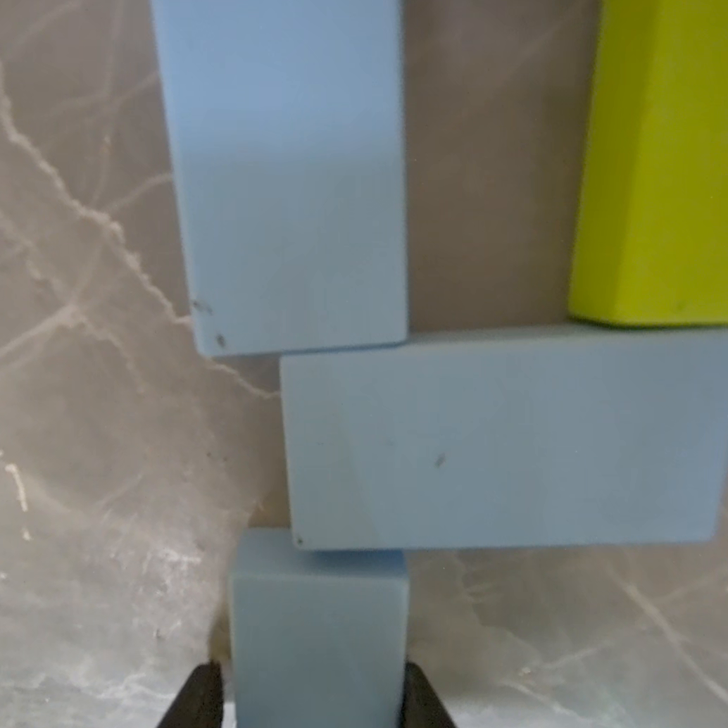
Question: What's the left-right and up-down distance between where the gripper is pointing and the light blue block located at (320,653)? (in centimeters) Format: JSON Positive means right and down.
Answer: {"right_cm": 0.4, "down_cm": -2.3}

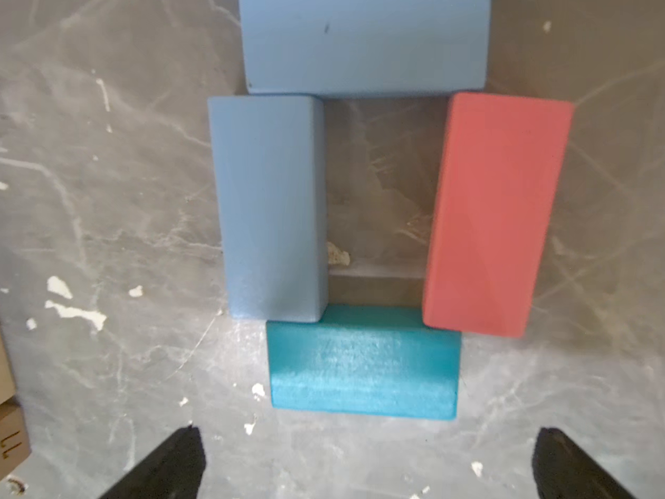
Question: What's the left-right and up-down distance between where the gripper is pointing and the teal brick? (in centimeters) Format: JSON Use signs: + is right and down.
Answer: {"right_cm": 0.0, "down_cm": -0.7}

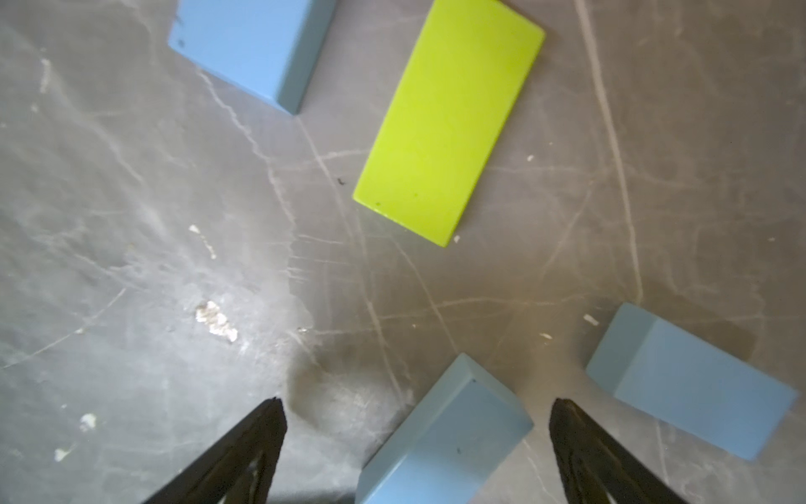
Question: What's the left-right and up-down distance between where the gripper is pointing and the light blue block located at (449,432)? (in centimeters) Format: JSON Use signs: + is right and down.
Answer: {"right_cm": 1.2, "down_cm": 0.2}

